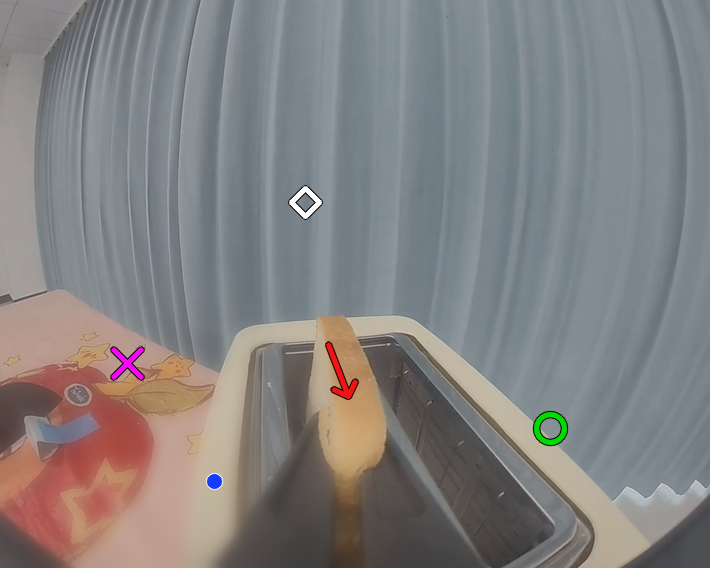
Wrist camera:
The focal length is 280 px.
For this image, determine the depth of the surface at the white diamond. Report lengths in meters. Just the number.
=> 0.778
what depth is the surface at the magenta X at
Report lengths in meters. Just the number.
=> 0.351
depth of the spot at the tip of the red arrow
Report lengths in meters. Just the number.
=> 0.074
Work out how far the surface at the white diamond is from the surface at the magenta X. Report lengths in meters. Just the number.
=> 0.604
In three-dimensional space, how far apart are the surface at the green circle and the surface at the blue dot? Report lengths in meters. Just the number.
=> 1.020
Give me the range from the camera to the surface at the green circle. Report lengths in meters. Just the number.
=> 0.722
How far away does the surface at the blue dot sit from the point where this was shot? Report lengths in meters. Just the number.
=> 0.074
